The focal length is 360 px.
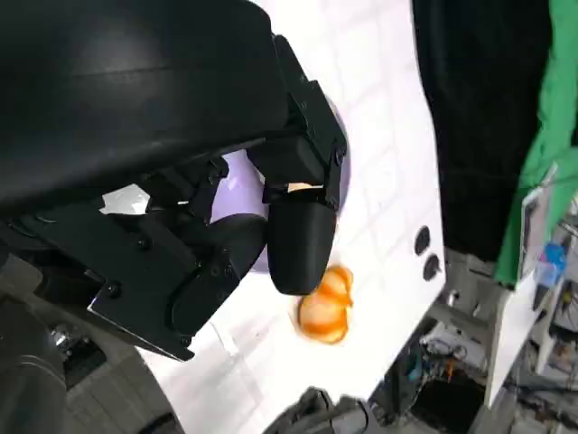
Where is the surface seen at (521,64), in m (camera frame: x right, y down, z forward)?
(0.439, -0.298, 0.678)

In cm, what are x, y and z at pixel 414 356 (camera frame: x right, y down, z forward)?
(48.0, 55.0, 140.3)

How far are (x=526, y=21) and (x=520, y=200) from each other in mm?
375

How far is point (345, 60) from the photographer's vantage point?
424mm

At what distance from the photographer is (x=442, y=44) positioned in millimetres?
743

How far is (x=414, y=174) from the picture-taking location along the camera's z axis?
602 millimetres

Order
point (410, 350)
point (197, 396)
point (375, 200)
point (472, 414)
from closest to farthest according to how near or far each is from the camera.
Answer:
point (197, 396) → point (375, 200) → point (410, 350) → point (472, 414)

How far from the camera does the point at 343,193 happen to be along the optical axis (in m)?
0.430

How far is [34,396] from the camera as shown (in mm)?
415

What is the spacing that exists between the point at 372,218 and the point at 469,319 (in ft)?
2.955

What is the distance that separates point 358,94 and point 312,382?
0.410 metres

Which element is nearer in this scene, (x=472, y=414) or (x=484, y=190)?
(x=484, y=190)

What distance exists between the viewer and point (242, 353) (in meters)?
0.408

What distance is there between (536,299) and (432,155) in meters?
0.915

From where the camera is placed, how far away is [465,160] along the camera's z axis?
2.767 ft

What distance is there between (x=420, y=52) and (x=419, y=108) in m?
0.284

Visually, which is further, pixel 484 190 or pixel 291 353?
pixel 484 190

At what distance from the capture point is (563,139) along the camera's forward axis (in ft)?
2.776

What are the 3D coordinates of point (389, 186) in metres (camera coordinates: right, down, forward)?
(0.149, -0.050, 0.554)

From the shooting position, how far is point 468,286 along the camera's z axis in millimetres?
2145

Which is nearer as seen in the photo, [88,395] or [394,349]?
[394,349]

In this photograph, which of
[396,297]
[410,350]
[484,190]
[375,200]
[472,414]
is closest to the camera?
[375,200]

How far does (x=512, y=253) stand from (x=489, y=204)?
0.468 feet
